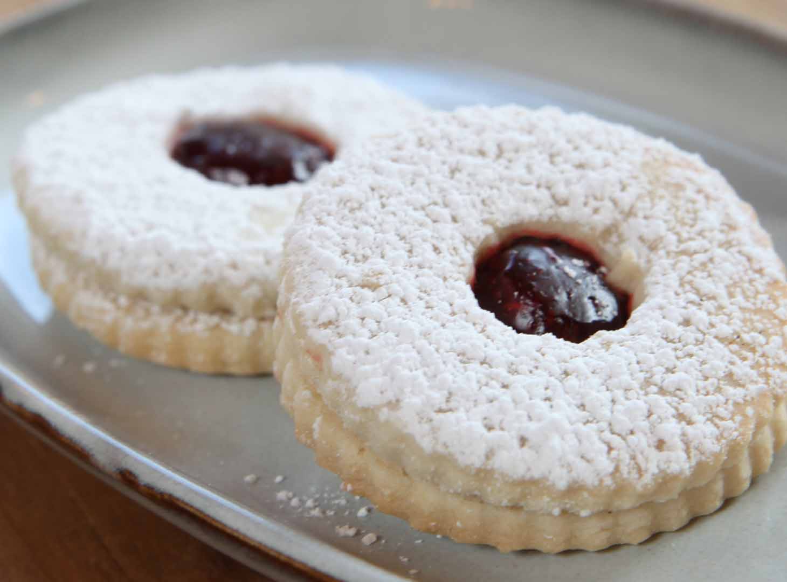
What's the camera depth reading for the round cookie at x=177, y=215? Don't use digits.
Nineteen centimetres
Tell me the width of the round cookie at x=177, y=215 in the real world. Don't use digits.
Six centimetres
